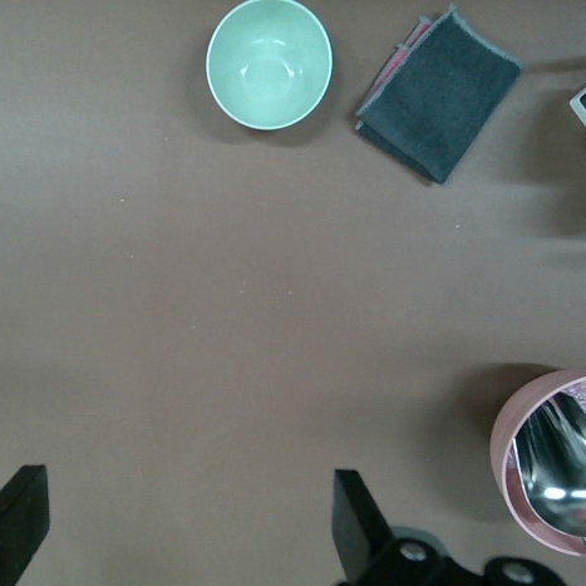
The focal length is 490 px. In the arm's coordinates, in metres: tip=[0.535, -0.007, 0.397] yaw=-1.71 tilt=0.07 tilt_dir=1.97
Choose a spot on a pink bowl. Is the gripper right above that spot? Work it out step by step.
Pink bowl: pixel (540, 389)
Where the gripper would land: (235, 302)
Gap right in the image ≈ 0.303 m
Gap up in the image ≈ -0.076 m
Image right, in the arm's axes = (cos(yaw), sin(yaw)) = (cos(-1.71), sin(-1.71)) = (-0.139, -0.990)
Image up, in the arm's axes = (-sin(yaw), cos(yaw)) = (0.990, -0.139)
Move = gap right × image right + gap up × image up = 0.303 × (-0.139, -0.990) + (-0.076) × (0.990, -0.139) = (-0.117, -0.289) m
Target = tip + move = (0.535, -0.007) + (-0.117, -0.289) = (0.418, -0.296) m
Length of the move = √((-0.117)² + (-0.289)²) = 0.312 m
Lined up (within 0.02 m)? 0.312 ≥ 0.02, so no
